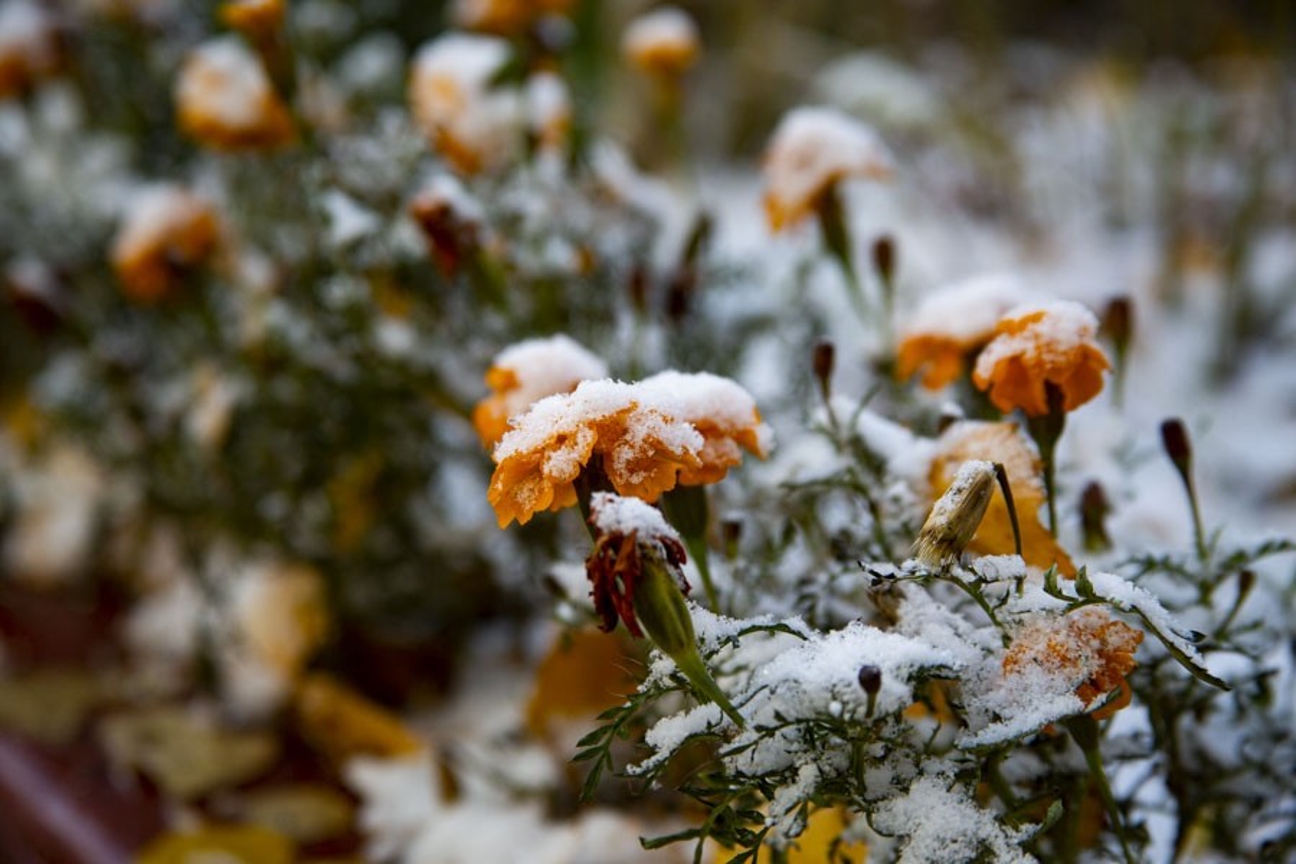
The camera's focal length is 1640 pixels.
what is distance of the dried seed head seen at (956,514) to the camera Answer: The distance between the lens and the dried seed head seen at (956,514) is 24.6cm.
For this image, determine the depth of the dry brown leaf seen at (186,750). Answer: The dry brown leaf seen at (186,750) appears at a camera distance of 49.7cm.
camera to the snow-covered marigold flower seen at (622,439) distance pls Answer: Looking through the camera, the snow-covered marigold flower seen at (622,439) is about 24.9cm away.
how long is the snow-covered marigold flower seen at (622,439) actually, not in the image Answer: The longest measurement of the snow-covered marigold flower seen at (622,439) is around 4.1cm.
